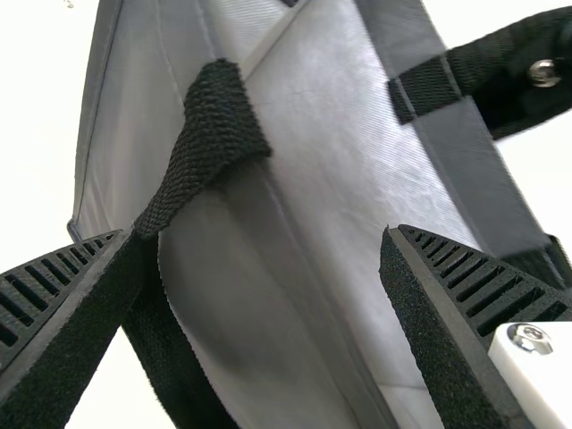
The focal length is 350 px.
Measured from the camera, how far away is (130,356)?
40.7 cm

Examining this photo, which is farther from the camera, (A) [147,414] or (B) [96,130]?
(A) [147,414]

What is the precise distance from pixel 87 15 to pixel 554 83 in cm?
59.4

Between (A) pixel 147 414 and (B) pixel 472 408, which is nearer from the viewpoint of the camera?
(B) pixel 472 408

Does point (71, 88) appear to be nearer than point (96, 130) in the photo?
No

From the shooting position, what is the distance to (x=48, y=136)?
43.3 cm

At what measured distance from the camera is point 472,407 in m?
0.060

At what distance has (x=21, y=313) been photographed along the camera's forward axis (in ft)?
0.240

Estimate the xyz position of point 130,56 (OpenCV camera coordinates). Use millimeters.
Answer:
(-64, -65, 143)

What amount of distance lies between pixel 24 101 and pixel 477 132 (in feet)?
1.642

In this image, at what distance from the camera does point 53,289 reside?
0.268 feet

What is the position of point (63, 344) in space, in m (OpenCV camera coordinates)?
(-0.046, 0.027, 0.071)

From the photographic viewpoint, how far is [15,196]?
394 mm

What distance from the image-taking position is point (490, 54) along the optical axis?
0.172 meters

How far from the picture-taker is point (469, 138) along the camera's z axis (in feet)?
0.623

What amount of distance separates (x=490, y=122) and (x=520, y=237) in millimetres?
63

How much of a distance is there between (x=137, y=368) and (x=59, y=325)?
15.51 inches
